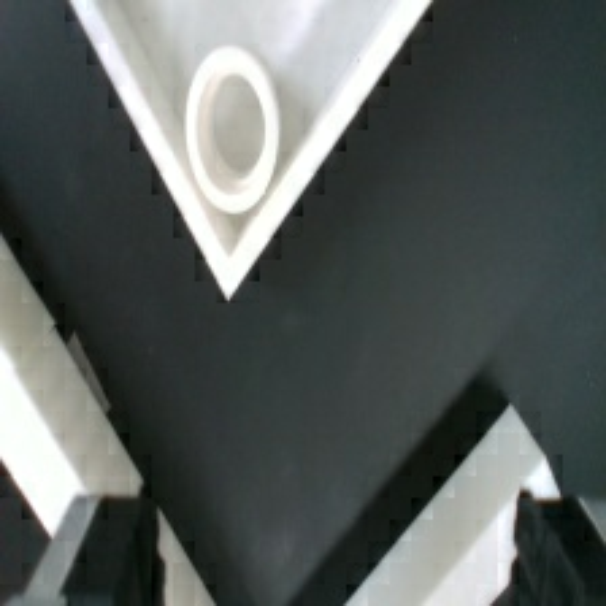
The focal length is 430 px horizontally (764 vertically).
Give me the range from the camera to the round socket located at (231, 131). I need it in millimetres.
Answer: 177
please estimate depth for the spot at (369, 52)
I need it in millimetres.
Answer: 143
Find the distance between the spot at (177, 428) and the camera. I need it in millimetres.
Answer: 199
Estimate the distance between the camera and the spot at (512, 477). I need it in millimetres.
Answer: 183
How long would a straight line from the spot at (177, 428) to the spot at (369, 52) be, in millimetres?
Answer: 127
